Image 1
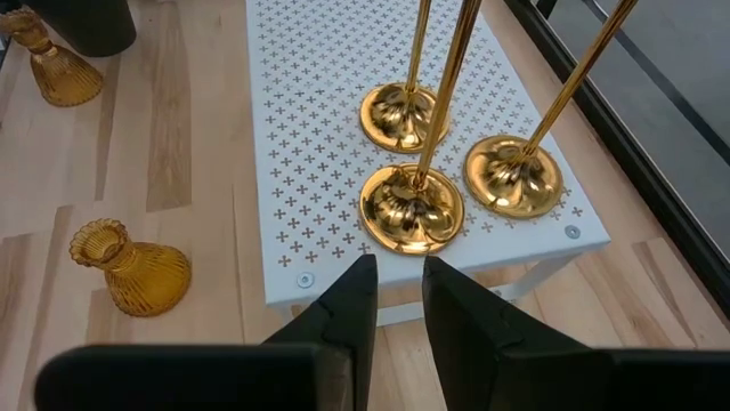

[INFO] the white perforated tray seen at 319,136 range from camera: 26.1 centimeters.
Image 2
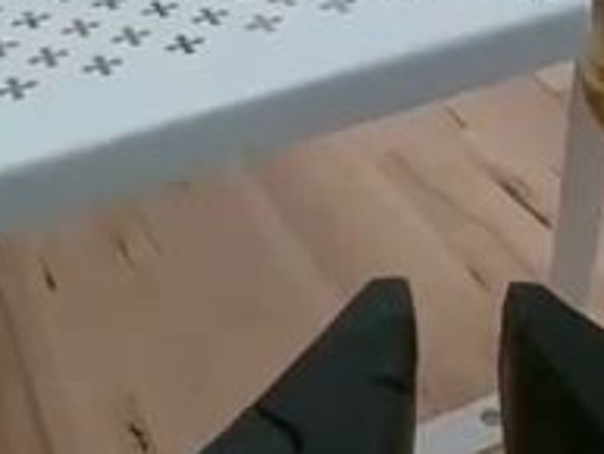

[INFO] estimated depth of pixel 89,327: 32.2 centimeters.
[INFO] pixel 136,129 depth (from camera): 16.9 centimeters.
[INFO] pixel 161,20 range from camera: 19.5 centimeters.
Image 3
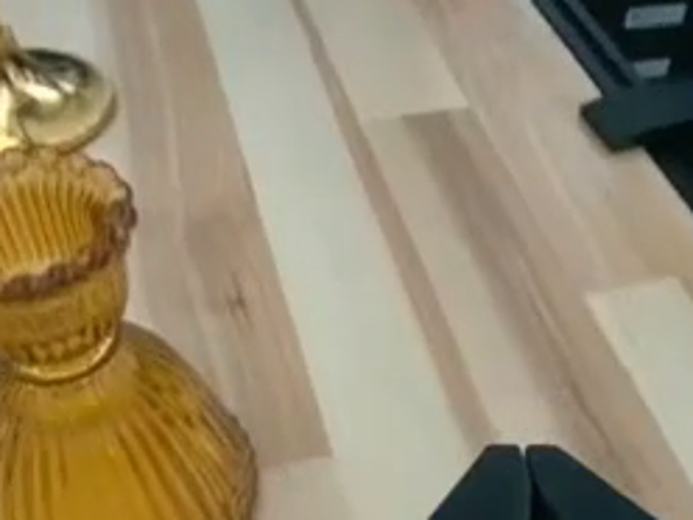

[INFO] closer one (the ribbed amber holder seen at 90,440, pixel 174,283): The ribbed amber holder seen at 90,440.
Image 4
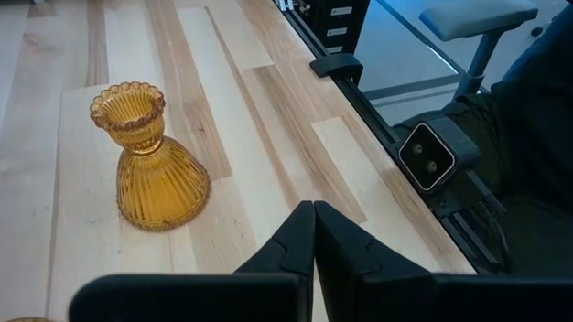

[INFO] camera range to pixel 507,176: 56.2 centimeters.
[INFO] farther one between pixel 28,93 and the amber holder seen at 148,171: Pixel 28,93.
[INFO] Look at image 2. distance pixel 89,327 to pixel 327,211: 9.1 centimeters.
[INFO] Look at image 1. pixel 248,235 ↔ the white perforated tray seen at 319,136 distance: 15.8 centimeters.
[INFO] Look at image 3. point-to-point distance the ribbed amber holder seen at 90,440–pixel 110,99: 19.3 centimeters.
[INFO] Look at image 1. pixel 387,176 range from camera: 22.9 centimeters.
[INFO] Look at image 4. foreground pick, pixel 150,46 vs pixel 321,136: Pixel 321,136.
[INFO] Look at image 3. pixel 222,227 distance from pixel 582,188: 12.9 centimeters.
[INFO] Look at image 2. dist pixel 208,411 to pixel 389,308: 20.7 centimeters.
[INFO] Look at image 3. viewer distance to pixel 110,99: 36.0 centimeters.
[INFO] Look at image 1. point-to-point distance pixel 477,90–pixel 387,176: 11.9 centimeters.
